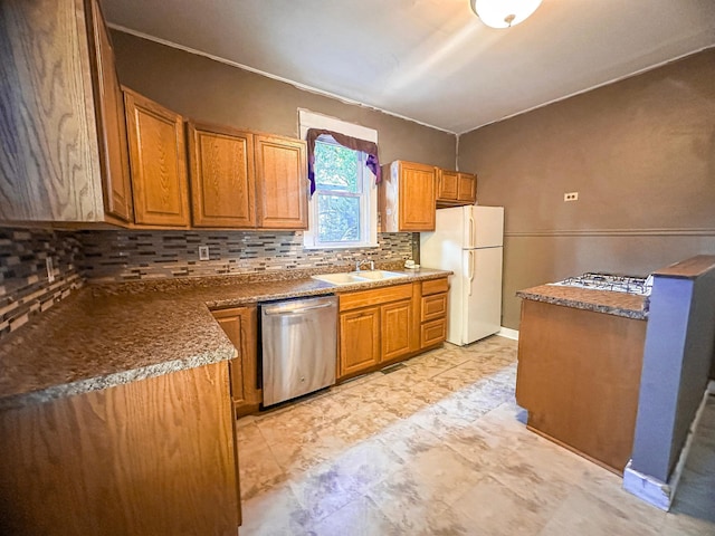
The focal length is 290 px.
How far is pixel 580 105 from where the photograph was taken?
2.95 meters

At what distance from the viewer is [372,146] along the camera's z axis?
3221 mm

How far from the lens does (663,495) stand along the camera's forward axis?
140 cm

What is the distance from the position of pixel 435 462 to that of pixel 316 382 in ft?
3.44

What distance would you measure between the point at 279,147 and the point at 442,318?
2.42m

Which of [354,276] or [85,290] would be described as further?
[354,276]

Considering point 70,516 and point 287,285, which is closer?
point 70,516

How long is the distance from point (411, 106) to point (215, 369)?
128 inches

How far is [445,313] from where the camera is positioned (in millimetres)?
3318

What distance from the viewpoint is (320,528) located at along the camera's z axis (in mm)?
1332

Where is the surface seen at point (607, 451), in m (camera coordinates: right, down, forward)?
(1.42, 1.04, 1.65)

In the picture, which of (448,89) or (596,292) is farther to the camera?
(448,89)

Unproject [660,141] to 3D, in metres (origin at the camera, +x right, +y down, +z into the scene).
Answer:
(2.63, -1.10, 2.52)

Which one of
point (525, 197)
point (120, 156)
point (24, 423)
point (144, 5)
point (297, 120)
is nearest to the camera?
point (24, 423)

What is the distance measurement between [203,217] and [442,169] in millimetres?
2982

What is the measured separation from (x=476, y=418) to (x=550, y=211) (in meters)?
2.44

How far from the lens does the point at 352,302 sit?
2.52m

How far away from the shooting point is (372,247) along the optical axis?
3389 millimetres

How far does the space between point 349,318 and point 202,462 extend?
1568mm

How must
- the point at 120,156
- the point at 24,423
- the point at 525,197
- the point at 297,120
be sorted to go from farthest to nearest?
the point at 525,197 > the point at 297,120 > the point at 120,156 > the point at 24,423

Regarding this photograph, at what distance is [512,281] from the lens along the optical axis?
3.64 meters

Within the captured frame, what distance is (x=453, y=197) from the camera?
12.1ft

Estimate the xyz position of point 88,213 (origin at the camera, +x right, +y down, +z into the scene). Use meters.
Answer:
(-0.91, -0.18, 0.98)
